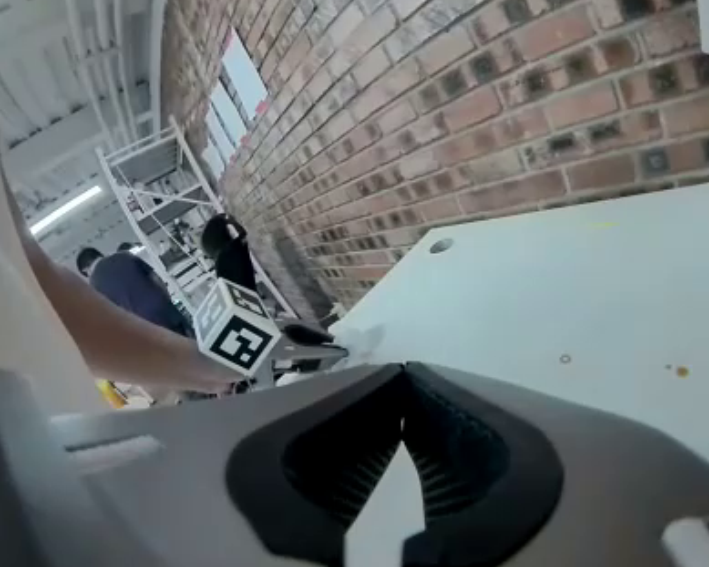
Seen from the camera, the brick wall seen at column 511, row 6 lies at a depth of 9.3 inches.
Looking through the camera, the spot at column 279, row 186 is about 44.9 inches away.
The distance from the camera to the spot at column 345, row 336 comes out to 18.9 inches.
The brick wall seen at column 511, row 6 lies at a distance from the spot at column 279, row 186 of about 41.8 inches.
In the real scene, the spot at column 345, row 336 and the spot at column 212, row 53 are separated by 50.5 inches, point to point.
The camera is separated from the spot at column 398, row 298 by 19.2 inches.
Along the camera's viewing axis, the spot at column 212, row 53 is 34.8 inches out.
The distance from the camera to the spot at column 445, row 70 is 15.1 inches.
